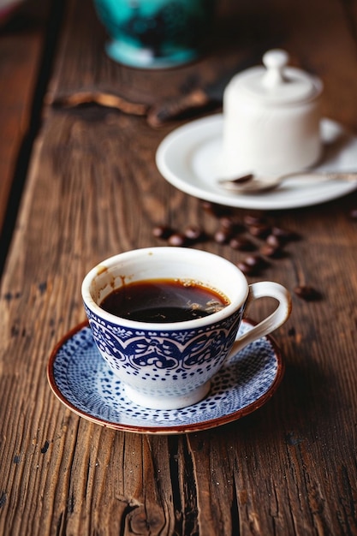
Prompt: Edge to edge, how wide is the coffee cup near (163,337)? No need to be exact.
Response: Just about 87 millimeters.

Prompt: Along the viewing direction, how far away is the saucer near (126,415)? No need to be exact.
Response: Roughly 585 millimeters.

Prompt: Depth reading at the coffee cup near (163,337)? No need to be exact.
Response: 560 millimeters.

Prompt: How wide does the hand have to open to take the sugar bowl near (272,119)? No need to be exact.
Response: roughly 77 millimeters

Prompt: Okay, and how long is the saucer near (126,415)? No need to be exact.
Response: It measures roughly 124 millimeters.

Prompt: Figure out the length of the sugar bowl lid near (276,81). No need to be exact.
Response: About 70 millimeters, I think.

